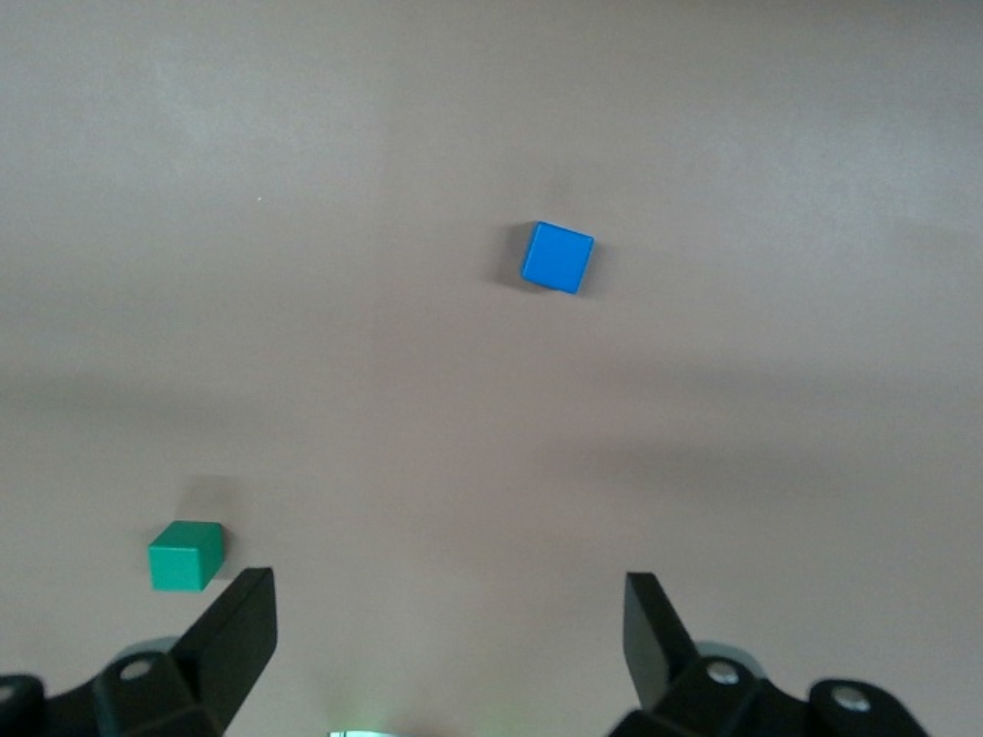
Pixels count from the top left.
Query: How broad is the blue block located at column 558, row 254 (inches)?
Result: 2.0 inches
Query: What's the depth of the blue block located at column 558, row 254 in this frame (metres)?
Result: 0.497 metres
